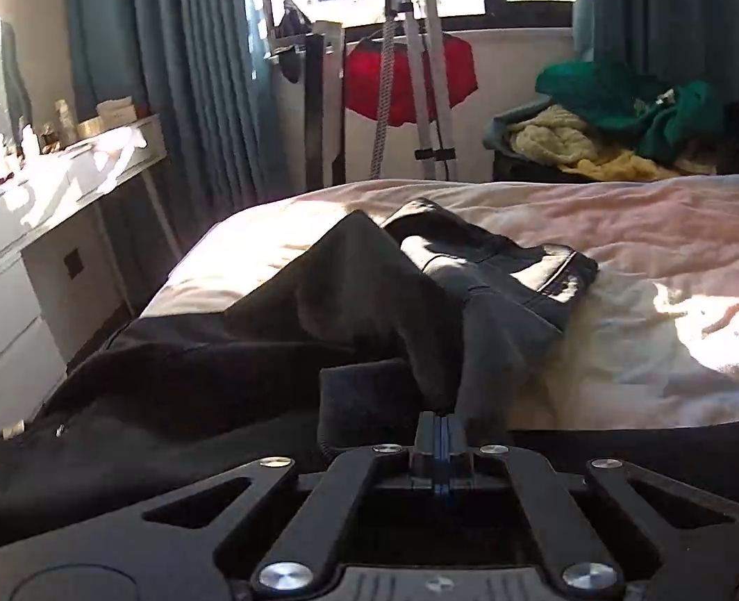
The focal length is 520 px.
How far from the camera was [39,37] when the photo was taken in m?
1.458

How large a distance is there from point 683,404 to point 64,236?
197.2 cm

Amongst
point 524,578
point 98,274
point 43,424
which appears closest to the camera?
point 524,578

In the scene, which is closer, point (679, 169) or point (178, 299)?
point (178, 299)

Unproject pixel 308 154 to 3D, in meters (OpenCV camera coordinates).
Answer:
(-0.135, -0.309, 1.078)

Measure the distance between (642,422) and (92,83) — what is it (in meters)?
2.121

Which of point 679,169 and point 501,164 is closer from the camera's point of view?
point 679,169

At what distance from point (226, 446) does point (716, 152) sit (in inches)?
56.29

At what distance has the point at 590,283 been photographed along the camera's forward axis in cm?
47.7

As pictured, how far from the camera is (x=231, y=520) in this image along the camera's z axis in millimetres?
74

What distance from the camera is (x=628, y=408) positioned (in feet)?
1.095

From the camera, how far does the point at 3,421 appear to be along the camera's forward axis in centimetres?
95.2

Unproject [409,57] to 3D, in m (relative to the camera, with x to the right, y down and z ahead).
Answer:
(0.086, -0.613, 1.209)

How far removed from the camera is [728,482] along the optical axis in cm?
21.7

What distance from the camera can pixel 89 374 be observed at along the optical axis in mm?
342

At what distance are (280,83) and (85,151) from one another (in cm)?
75.0

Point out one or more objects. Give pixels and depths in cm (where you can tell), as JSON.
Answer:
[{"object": "white dresser", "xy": [4, 268], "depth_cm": 100.0}, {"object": "dark garment", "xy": [365, 297]}, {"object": "metal stand", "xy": [428, 48], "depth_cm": 114.5}]

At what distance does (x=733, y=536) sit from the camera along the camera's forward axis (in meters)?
0.057
